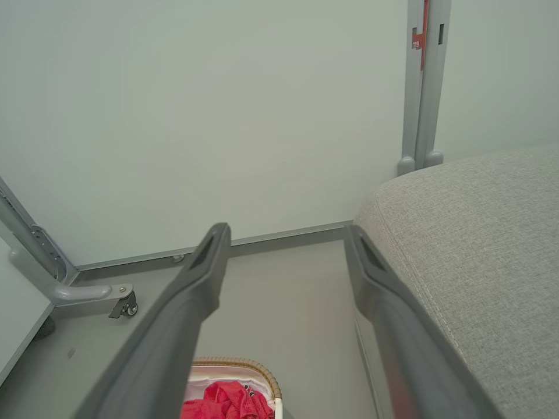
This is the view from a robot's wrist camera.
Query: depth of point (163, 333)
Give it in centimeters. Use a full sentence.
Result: Looking through the camera, point (163, 333) is about 6.7 cm away.
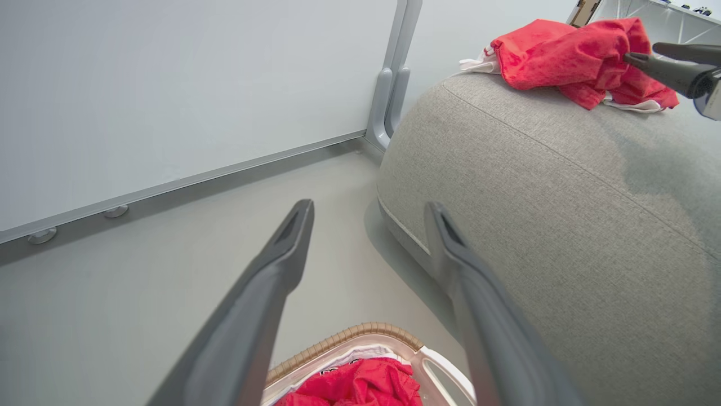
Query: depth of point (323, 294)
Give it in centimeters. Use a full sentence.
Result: Looking through the camera, point (323, 294) is about 46.2 cm away.
